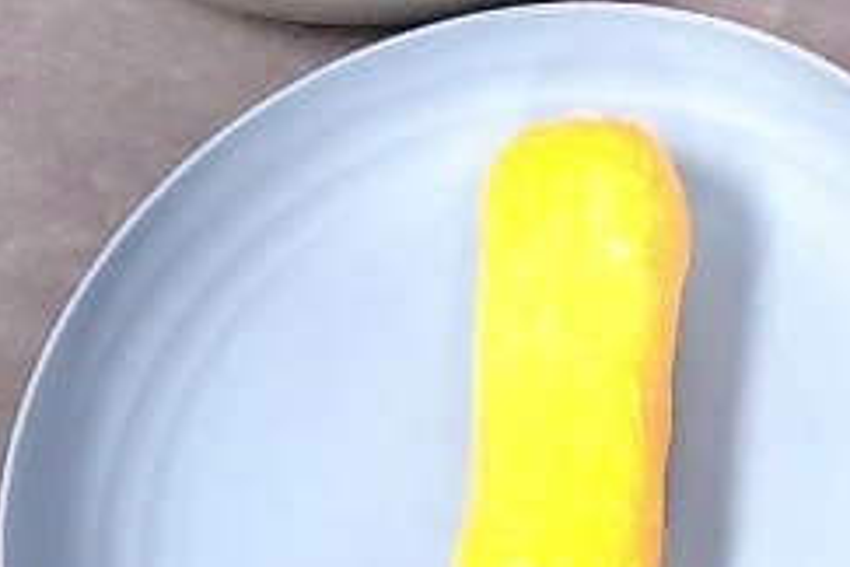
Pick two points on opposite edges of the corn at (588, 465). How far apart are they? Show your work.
True size ≈ 3.4 cm
Opposite edges: (474, 456), (662, 471)
Apparent size = √((662 − 474)² + (471 − 456)²) = 189 px
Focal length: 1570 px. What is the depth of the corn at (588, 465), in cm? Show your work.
Distance from the camera = focal length × true size ÷ apparent size = 1570 × 3.4 ÷ 189 = 28.2 cm
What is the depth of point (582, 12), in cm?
32.6
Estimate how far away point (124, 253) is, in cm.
33.1
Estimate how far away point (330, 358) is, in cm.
33.2
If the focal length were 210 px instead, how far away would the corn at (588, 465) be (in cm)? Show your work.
Distance from the camera = focal length × true size ÷ apparent size = 210 × 3.4 ÷ 189 = 3.8 cm
